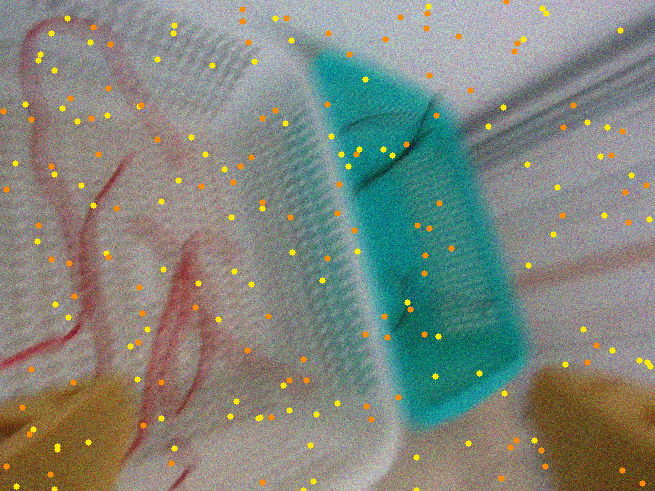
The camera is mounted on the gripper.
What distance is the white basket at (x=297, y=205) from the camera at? about 35.2cm
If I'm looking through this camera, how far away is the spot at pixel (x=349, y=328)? about 31.1cm
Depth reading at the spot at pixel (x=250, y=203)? about 37.1cm
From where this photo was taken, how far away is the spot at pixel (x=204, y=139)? about 37.5cm
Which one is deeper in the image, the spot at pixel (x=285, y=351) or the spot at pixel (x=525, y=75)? the spot at pixel (x=525, y=75)
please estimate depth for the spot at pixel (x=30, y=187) about 26.4cm
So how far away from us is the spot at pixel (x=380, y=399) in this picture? about 29.2cm
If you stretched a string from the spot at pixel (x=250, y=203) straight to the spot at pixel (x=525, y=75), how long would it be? about 54.2cm
